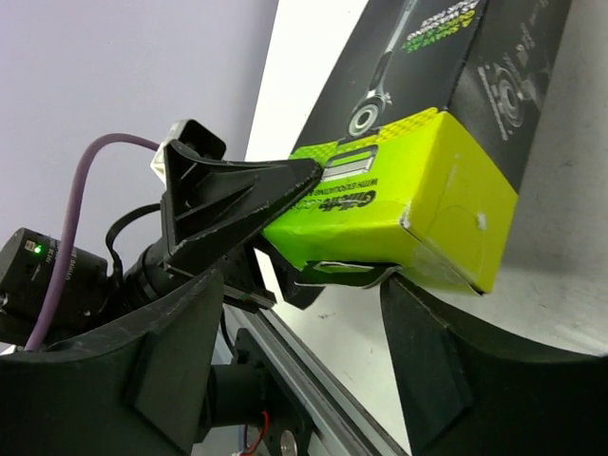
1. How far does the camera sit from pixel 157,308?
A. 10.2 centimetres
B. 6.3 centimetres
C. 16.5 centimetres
A
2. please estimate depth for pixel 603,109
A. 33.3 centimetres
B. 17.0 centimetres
B
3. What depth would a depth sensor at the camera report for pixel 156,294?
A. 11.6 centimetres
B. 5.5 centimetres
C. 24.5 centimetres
C
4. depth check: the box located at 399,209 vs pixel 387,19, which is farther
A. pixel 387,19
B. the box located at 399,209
A
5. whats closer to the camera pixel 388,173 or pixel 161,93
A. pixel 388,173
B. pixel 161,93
A
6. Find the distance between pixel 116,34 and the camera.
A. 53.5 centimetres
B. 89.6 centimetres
A
